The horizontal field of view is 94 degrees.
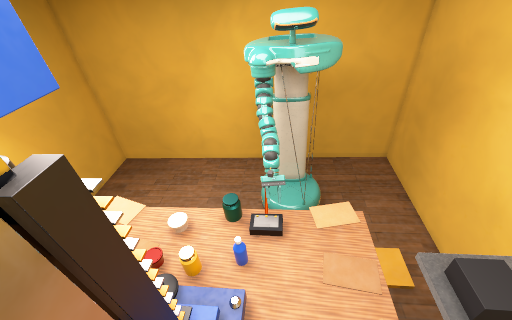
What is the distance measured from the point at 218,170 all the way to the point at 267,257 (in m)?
1.797

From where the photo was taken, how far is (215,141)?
2.828 metres

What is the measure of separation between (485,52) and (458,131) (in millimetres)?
482

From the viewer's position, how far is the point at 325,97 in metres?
2.379

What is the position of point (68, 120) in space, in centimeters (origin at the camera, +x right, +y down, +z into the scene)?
(-179.1, -37.7, 228.9)

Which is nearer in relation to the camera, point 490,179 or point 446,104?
point 490,179

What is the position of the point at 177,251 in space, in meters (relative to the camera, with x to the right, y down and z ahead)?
(-0.371, 0.433, 1.134)

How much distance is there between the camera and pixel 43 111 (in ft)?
6.734

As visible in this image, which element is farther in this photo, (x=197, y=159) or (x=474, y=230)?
(x=197, y=159)

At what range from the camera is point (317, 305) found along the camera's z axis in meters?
0.904

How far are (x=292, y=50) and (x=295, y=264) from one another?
1.117 m

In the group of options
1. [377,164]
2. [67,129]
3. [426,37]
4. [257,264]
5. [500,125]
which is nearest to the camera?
[257,264]

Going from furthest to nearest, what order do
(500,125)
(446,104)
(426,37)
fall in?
(426,37) → (446,104) → (500,125)

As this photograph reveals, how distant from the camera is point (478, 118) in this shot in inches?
56.35

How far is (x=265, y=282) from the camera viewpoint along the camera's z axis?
987mm

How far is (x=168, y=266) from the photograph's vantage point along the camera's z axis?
107.7 cm

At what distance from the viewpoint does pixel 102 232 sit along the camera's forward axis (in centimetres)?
44.0

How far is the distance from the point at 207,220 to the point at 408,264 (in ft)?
4.952

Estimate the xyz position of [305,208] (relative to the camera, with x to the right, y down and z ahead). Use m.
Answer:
(0.417, 0.409, 2.019)

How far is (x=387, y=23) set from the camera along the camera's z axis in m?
1.953

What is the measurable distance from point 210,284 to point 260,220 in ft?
1.162

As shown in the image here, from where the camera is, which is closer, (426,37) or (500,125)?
(500,125)

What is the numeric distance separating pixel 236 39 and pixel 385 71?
1.377 m
